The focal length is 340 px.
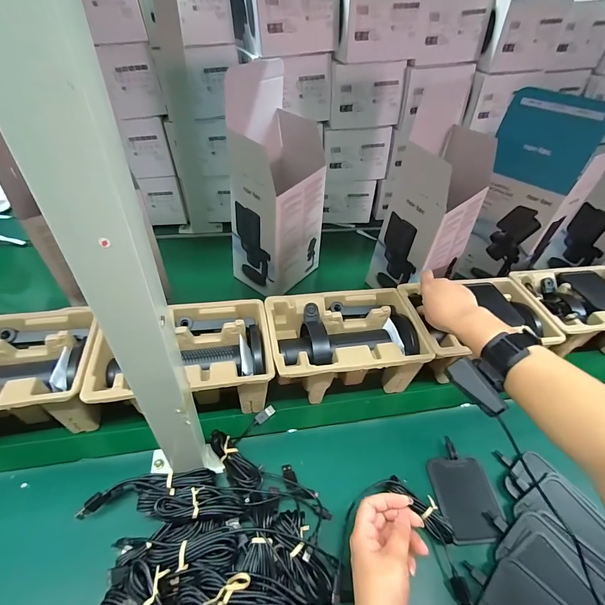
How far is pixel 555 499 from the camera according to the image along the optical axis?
0.421 meters

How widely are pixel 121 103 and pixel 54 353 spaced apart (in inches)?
18.28

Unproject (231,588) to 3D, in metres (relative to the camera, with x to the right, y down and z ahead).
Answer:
(-0.064, 0.258, 0.307)

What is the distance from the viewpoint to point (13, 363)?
453 mm

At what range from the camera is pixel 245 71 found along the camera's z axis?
1.619 feet

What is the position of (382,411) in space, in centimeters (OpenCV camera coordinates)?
(12.8, 17.3, 54.1)

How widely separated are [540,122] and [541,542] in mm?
610

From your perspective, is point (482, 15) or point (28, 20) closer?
point (28, 20)

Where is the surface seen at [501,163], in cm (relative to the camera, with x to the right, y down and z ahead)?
(36.2, -25.2, 61.8)

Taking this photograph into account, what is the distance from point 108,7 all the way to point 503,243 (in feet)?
2.609

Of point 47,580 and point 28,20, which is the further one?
point 47,580

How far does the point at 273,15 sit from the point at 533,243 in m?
0.604

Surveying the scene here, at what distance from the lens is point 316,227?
0.661 meters

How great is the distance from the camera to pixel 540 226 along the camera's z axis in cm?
61.7

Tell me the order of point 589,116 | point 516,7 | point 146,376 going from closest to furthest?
point 146,376, point 589,116, point 516,7

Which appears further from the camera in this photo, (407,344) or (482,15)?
(482,15)

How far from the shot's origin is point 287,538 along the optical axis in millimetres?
368

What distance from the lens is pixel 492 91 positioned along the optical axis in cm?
70.6

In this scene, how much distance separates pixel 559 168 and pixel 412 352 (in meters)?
0.405

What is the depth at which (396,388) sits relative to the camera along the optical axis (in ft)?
1.752

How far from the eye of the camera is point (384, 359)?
0.462 meters

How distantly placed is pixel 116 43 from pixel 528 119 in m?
0.700

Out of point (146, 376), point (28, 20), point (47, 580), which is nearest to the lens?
point (28, 20)
